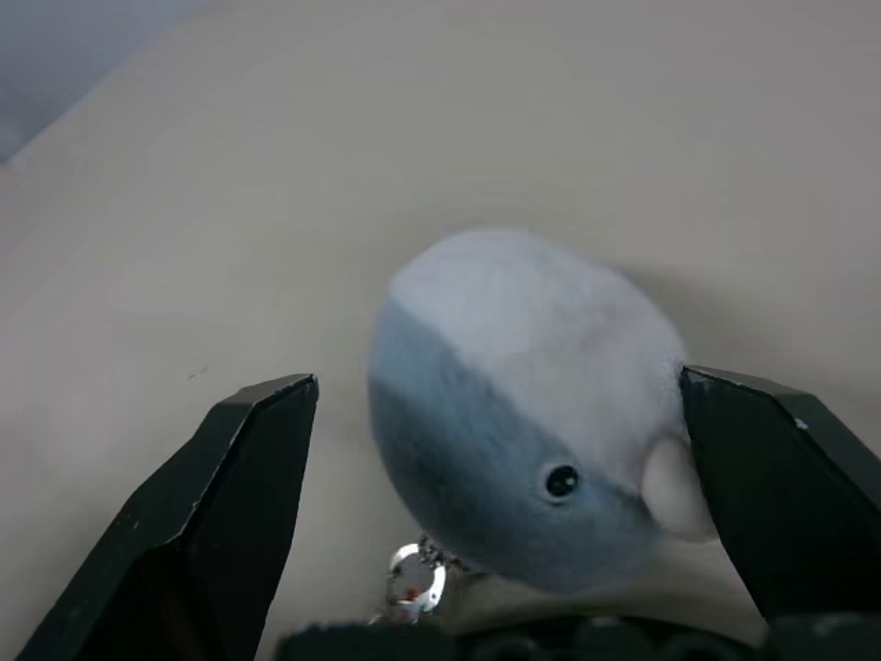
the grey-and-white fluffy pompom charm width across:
58 millimeters.
